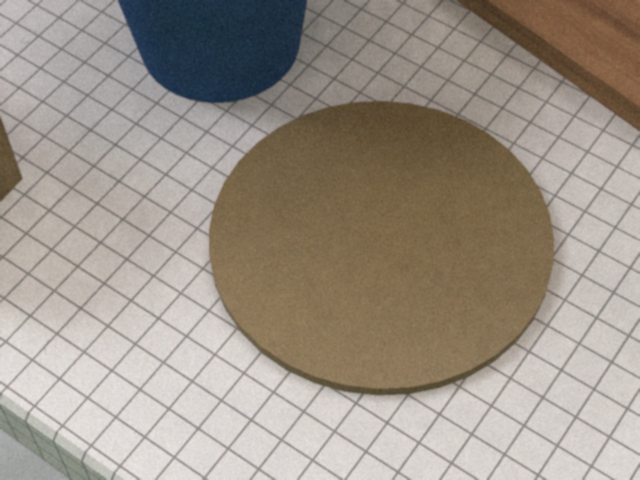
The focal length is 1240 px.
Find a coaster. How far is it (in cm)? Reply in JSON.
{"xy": [381, 247], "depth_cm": 34.9}
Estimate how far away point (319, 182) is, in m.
0.362
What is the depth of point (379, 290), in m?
0.342
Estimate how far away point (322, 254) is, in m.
0.348
